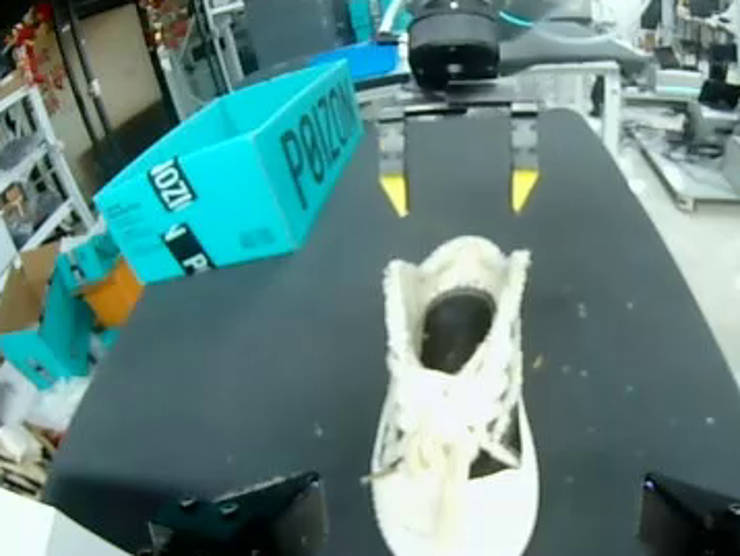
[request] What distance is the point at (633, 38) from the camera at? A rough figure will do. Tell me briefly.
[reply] Around 9 ft.
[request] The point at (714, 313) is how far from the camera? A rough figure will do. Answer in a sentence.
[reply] It's about 4 ft away.
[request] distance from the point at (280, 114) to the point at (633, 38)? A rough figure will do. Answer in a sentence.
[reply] My estimate is 13 ft.
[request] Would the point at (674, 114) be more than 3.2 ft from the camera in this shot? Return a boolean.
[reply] True
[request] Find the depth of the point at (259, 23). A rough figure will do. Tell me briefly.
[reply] Maybe 5 ft.
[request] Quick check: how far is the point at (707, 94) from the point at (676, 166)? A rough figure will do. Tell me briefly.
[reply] Roughly 2 ft in a straight line.
